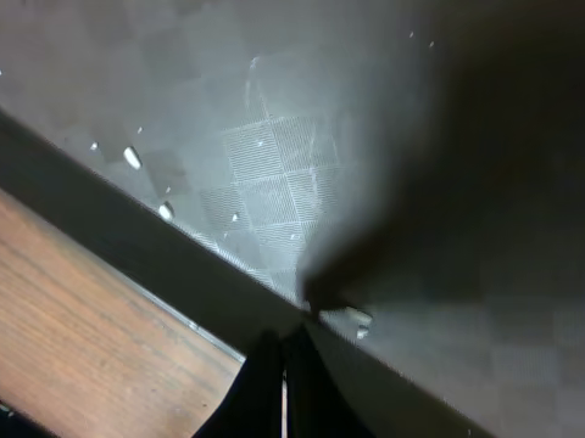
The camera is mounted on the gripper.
> Can you estimate how far the spot at pixel (321, 211) is from the spot at pixel (471, 116)?
a. 0.2 inches
b. 1.4 inches
c. 0.4 inches
d. 0.7 inches
b
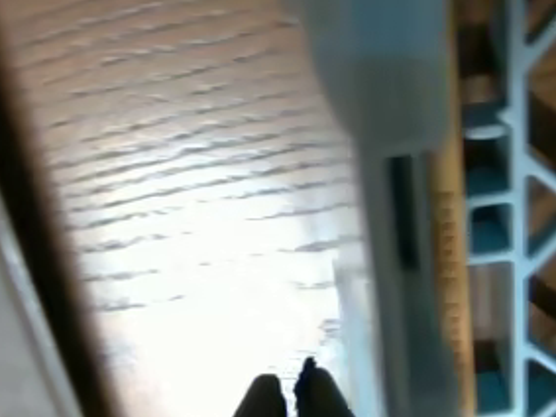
> Can you estimate how far the spot at pixel (50, 20) is from the spot at pixel (0, 95)?
a. 0.9 inches
b. 0.5 inches
a
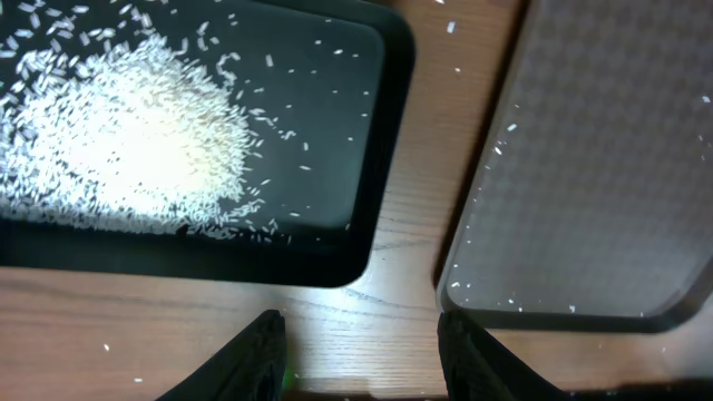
> Can you estimate how far the spot at pixel (270, 186) is from the spot at pixel (486, 193)?
a. 11.9 inches
b. 6.7 inches
c. 2.1 inches
d. 3.7 inches
b
